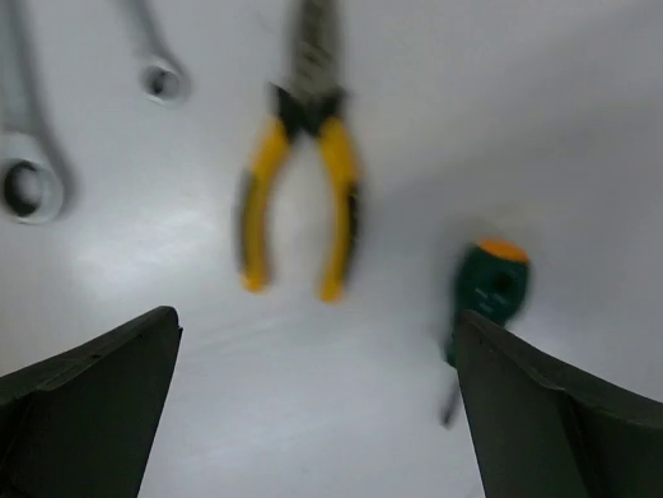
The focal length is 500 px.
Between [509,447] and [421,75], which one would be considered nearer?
[509,447]

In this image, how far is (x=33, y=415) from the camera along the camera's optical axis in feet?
0.26

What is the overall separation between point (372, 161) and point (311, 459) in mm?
162

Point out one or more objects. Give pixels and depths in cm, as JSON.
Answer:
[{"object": "yellow-handled pliers", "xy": [317, 79], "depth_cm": 23.0}]

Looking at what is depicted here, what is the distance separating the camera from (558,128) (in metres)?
0.23

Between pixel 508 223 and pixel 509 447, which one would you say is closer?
pixel 509 447

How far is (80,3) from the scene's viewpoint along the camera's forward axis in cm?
24.4

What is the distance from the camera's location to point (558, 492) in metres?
0.08

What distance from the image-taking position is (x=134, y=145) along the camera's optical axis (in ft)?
0.83

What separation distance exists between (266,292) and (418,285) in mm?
77

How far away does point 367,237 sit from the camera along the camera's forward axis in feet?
0.82

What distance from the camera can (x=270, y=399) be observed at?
0.27 meters

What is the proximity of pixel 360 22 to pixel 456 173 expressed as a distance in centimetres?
8.4

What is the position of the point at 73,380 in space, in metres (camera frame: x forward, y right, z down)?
(0.090, -0.047, 0.024)

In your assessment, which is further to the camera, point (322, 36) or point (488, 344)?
point (322, 36)

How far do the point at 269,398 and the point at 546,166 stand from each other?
0.599 ft

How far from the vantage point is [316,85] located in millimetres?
230

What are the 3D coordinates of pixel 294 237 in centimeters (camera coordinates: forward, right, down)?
(25.2, -1.9, -0.6)
